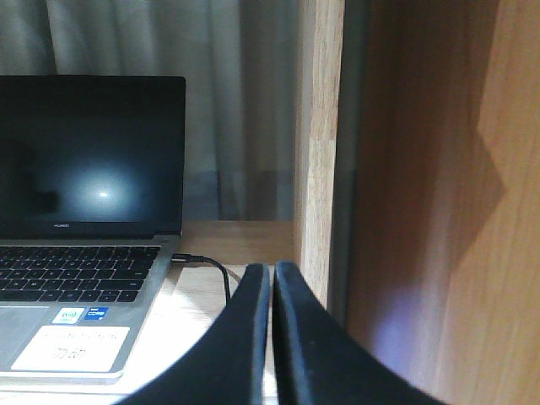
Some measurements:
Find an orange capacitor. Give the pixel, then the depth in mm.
I can't tell, because I don't see any orange capacitor.
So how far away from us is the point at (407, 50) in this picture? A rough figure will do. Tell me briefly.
Around 501 millimeters.
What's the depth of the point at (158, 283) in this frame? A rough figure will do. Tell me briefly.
That's 442 millimeters.
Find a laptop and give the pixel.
(84, 211)
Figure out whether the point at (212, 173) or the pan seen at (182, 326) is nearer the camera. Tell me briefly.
No pan in view, so I can't say.
